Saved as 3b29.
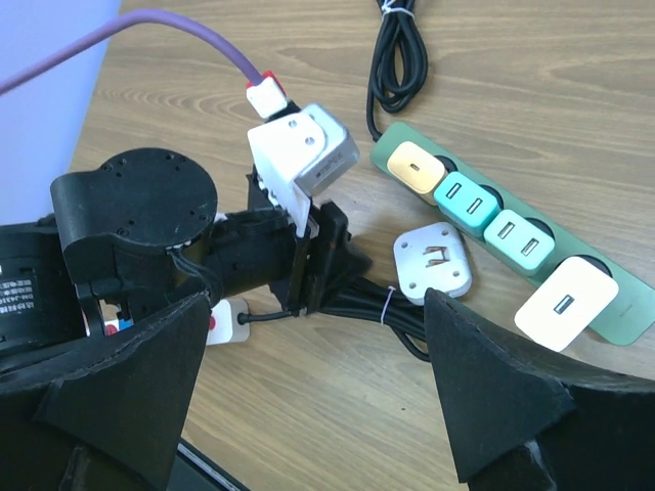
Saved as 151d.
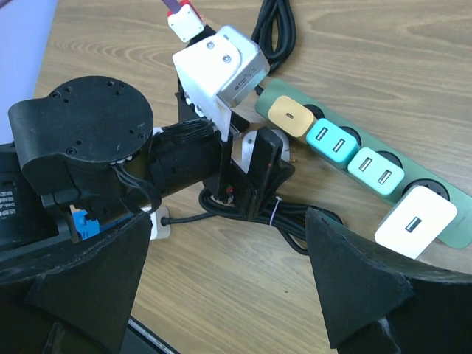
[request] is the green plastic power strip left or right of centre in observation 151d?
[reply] right
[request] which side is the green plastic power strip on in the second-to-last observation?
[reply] right
